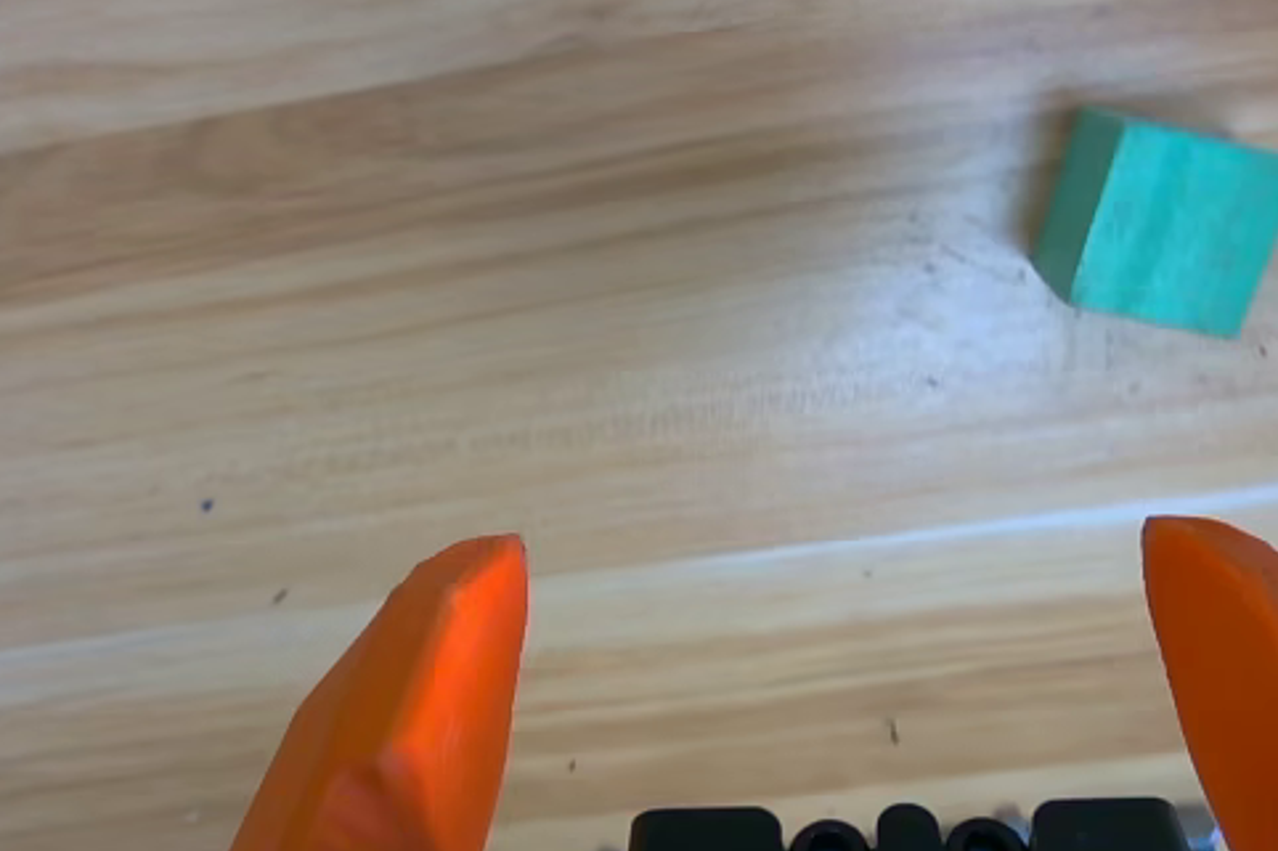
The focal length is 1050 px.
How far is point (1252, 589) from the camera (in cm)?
11.3
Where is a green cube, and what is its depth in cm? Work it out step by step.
Position in the image: (1165, 218)
Edges: (1134, 319), (1181, 129)
Size in the image = sqrt((1181 - 1134)**2 + (319 - 129)**2) = 196 px
Actual size ~ 4.0 cm
Distance = focal length * actual size / size in the image = 1050 * 4.0 / 196 = 21.4 cm
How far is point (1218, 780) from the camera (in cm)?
11.8
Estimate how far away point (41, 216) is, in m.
0.268
